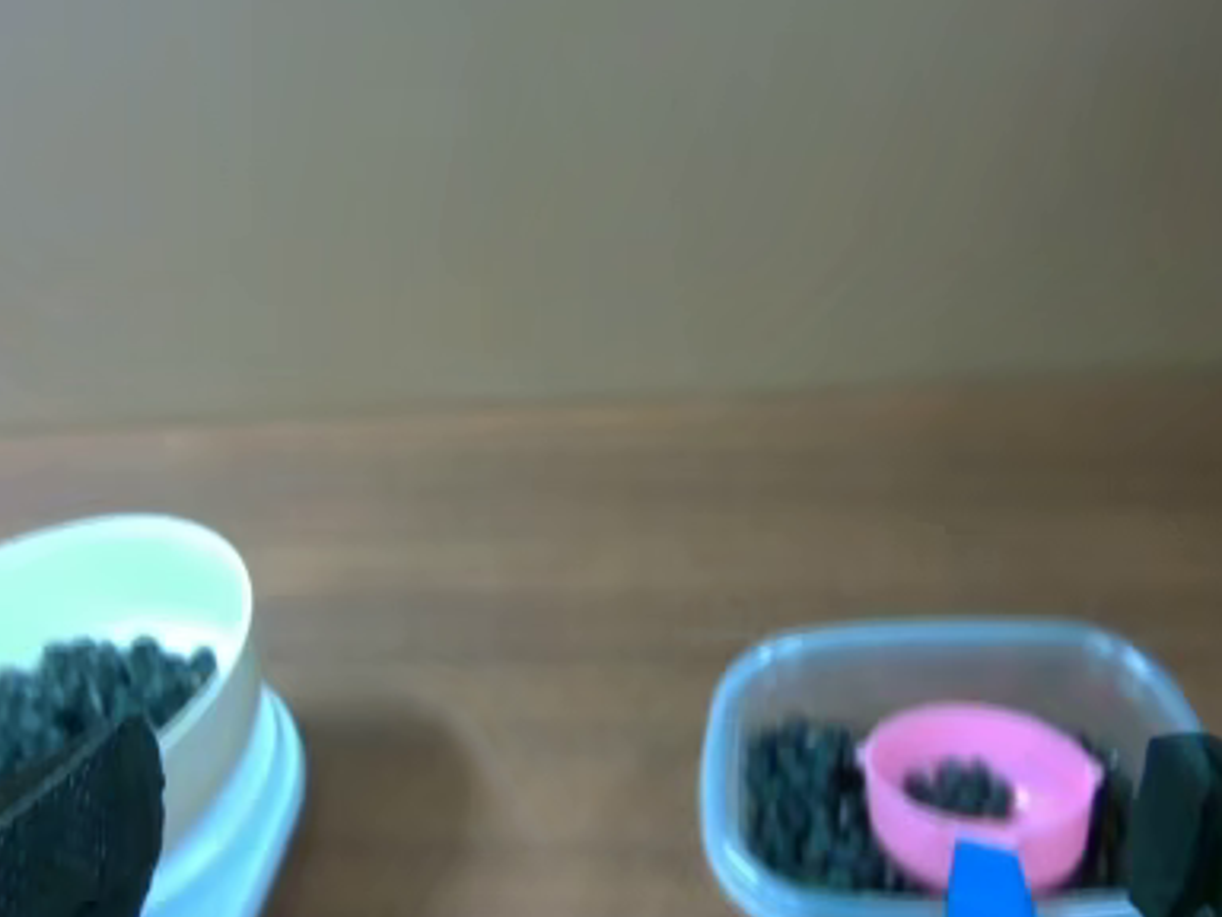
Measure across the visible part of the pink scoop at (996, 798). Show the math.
Real size ≈ 7.1 cm
Endpoints: (865, 794), (1091, 801)
Apparent size = √((1091 - 865)² + (801 - 794)²) = 226 px
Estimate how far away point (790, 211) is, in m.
0.609
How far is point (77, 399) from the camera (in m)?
0.716
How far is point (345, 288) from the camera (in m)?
0.656
